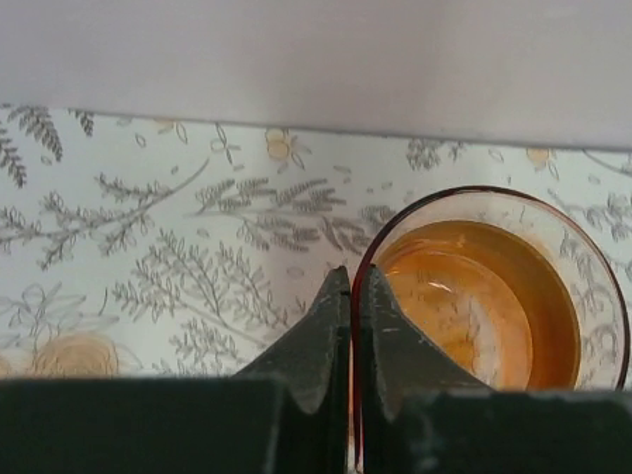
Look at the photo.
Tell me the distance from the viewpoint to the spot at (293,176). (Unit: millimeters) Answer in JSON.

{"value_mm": 274}

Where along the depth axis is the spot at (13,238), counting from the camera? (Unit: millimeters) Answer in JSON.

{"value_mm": 258}

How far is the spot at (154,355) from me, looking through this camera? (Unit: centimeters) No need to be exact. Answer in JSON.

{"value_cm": 25}

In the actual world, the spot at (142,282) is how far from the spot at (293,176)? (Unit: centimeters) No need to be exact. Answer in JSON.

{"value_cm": 9}

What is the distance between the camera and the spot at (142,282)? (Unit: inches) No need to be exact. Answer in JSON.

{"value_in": 10}

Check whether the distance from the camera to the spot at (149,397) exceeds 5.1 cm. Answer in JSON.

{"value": false}

